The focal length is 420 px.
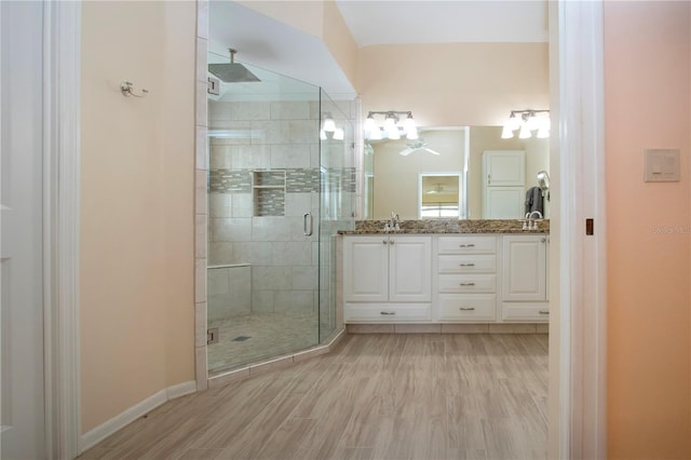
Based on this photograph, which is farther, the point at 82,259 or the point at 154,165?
the point at 154,165

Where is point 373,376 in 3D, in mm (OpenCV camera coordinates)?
(161, 854, 2459)

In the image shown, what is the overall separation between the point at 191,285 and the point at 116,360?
20.5 inches

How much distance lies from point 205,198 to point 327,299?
4.86 feet

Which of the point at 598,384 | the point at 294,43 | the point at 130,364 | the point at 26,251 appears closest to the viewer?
the point at 598,384

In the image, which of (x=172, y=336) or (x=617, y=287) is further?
(x=172, y=336)

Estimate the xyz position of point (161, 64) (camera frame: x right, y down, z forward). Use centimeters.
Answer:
(-90, -81, 205)

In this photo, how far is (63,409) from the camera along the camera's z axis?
1510 mm

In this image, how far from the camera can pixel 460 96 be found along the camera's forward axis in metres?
4.06

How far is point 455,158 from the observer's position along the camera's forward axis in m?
4.04

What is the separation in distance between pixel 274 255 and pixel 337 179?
0.86 meters

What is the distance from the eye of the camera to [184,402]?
6.73 feet

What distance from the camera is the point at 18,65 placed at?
1410mm

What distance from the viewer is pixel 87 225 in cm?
163

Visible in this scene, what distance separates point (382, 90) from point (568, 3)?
3026mm

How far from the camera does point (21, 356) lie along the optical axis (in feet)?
4.62

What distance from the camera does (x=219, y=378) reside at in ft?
7.53

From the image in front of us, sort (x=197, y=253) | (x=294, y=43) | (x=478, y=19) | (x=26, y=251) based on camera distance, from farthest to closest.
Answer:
(x=478, y=19), (x=294, y=43), (x=197, y=253), (x=26, y=251)

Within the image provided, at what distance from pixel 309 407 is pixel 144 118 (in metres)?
1.55

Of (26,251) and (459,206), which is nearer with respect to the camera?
(26,251)

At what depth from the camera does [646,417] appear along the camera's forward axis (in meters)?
1.17

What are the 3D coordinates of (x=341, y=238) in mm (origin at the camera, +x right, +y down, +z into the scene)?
(-32, 69, 3586)

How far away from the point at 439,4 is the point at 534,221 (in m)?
2.01
